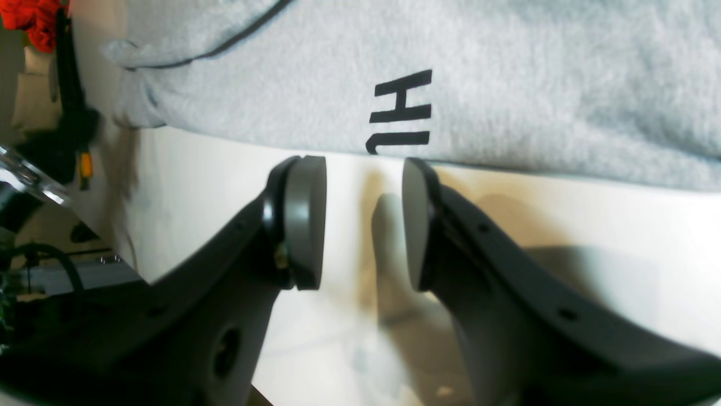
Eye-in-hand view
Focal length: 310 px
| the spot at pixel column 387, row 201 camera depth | 165mm |
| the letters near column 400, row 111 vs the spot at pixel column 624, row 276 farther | the letters near column 400, row 111 |
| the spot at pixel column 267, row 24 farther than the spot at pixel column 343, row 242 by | 41mm |
